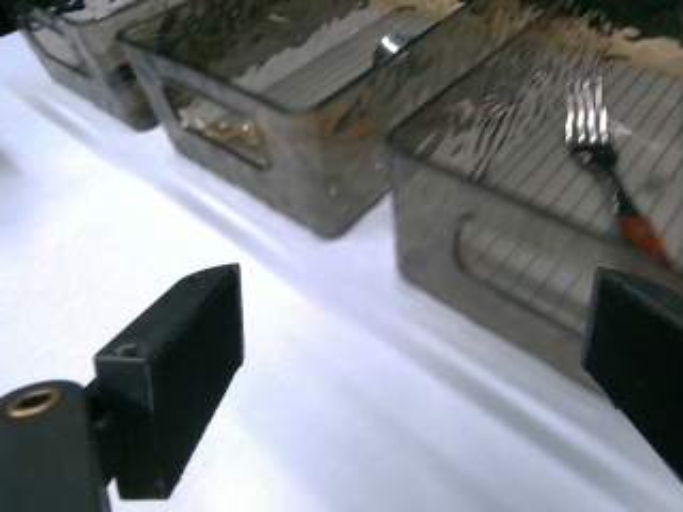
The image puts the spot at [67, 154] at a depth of 0.334 m.
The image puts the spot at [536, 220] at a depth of 0.136 m.
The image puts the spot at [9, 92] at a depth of 0.409 m.
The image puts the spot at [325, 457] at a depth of 0.171 m.
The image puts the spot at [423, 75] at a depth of 0.230 m.
